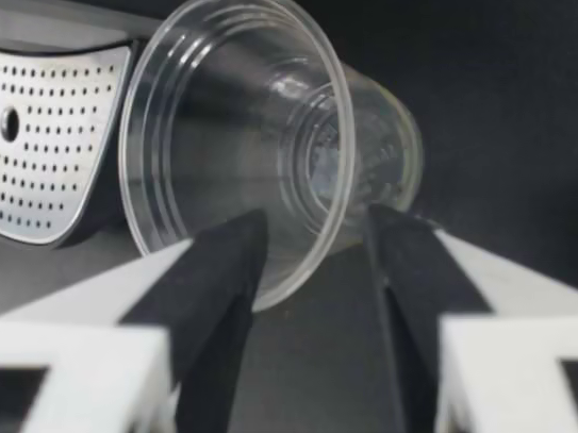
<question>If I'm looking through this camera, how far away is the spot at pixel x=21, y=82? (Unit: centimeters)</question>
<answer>33.7 cm</answer>
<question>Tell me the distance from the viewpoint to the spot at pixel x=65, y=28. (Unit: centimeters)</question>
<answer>25.8 cm</answer>
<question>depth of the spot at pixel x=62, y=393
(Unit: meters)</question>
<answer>0.060 m</answer>
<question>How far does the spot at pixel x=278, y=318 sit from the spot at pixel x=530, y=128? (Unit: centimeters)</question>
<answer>12.0 cm</answer>
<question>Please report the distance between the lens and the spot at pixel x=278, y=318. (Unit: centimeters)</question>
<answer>26.7 cm</answer>
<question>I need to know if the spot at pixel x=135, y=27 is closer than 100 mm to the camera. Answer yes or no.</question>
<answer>no</answer>
